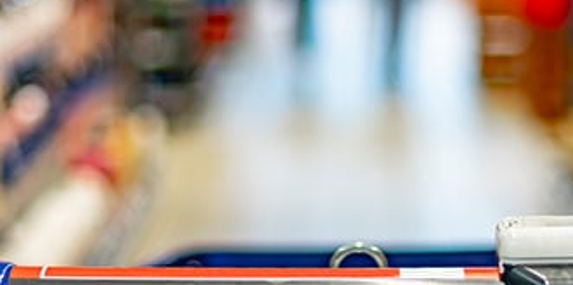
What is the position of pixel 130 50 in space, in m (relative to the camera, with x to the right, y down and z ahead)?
(-0.91, -0.54, 8.07)

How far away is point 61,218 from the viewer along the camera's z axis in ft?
16.3

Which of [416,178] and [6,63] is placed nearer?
[6,63]

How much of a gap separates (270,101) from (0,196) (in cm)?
486

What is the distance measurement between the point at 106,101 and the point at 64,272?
5659 mm

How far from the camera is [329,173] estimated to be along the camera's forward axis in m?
7.11

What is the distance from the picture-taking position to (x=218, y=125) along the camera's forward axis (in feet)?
27.8

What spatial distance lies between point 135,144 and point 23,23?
1.90m

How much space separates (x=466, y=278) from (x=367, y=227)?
449cm

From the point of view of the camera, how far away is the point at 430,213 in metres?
6.19

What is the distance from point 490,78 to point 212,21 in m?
2.02

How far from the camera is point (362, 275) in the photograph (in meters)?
1.51

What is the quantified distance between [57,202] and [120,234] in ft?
1.65

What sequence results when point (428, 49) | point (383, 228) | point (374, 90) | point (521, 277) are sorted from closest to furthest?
point (521, 277)
point (383, 228)
point (374, 90)
point (428, 49)

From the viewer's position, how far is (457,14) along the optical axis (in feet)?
49.3

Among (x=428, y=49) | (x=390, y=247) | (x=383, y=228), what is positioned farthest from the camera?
(x=428, y=49)

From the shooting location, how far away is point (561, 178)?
6384 millimetres

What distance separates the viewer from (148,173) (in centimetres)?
665

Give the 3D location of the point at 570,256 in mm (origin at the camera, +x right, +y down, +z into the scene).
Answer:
(313, 126, 1480)

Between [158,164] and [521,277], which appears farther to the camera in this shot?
[158,164]

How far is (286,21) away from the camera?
46.6 feet

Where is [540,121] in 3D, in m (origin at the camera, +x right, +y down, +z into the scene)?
(1.57, -0.13, 8.32)

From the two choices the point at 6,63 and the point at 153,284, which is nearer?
the point at 153,284
